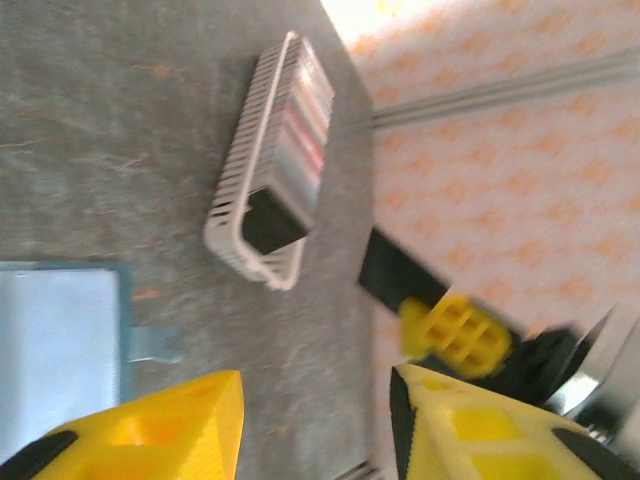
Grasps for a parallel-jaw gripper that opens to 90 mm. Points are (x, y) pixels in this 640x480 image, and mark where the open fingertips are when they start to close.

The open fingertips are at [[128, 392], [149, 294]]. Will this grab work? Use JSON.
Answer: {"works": false, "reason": "slips"}

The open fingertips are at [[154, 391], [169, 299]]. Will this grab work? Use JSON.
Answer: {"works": true}

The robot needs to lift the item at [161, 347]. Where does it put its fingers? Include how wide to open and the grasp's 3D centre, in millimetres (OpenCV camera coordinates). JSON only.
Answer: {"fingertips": [[158, 376], [164, 312]], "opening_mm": 42, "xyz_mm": [-104, 70, 265]}

